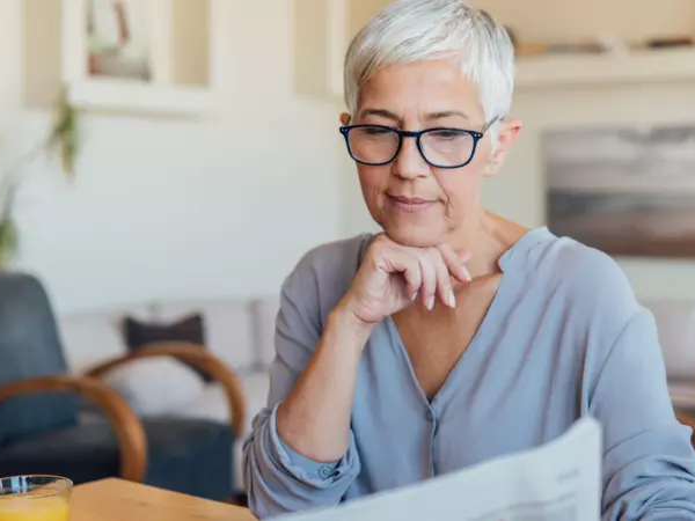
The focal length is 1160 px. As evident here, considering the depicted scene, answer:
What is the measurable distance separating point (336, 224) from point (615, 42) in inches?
66.8

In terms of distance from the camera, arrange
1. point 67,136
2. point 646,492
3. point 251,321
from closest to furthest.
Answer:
point 646,492 < point 67,136 < point 251,321

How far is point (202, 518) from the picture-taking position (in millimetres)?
1426

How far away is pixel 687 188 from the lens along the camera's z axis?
5076mm

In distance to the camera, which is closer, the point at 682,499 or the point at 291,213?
the point at 682,499

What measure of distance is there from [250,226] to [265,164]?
31 cm

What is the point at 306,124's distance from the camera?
5720 mm

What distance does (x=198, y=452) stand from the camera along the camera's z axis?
3447 mm

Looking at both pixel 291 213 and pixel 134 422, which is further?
pixel 291 213

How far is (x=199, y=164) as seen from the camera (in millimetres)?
5124

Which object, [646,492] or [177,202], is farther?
[177,202]

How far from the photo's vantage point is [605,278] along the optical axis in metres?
1.33

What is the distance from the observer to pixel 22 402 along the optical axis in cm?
336

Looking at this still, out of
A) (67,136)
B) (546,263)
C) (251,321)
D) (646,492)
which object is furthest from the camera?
(251,321)

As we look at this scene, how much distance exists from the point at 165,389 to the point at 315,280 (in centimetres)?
233

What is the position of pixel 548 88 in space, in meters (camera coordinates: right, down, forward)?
(0.93, -0.80, 5.35)

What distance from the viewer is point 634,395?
4.00 feet

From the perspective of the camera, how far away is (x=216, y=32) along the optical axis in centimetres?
503

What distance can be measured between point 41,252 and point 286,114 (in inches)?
64.3

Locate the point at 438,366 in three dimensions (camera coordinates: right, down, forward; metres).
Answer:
(0.11, 0.13, 1.39)

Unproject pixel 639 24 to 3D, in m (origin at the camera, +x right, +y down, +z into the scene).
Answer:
(1.31, -1.06, 5.17)

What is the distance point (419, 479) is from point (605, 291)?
312 millimetres

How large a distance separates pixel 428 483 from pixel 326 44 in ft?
16.3
